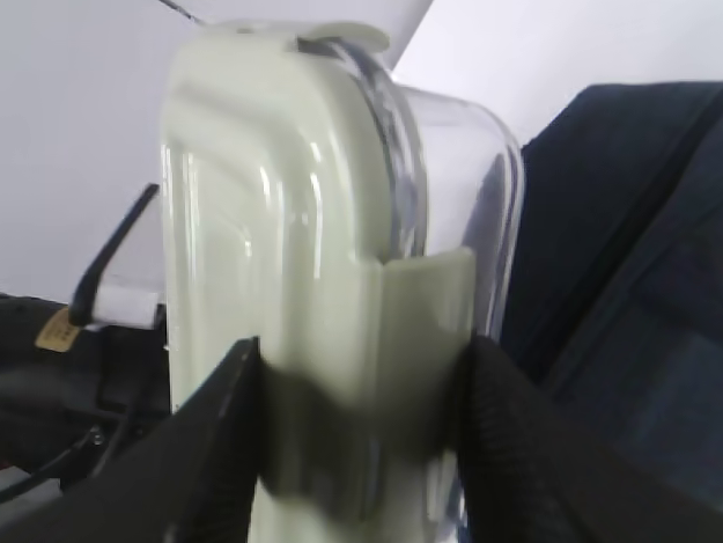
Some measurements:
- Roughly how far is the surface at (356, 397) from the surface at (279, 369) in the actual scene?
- 1.7cm.
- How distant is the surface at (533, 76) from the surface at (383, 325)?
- 50.0cm.
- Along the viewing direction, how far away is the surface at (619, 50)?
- 46.2cm.
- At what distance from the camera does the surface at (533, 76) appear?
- 52.7cm.
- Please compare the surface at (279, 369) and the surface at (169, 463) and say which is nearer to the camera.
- The surface at (169, 463).
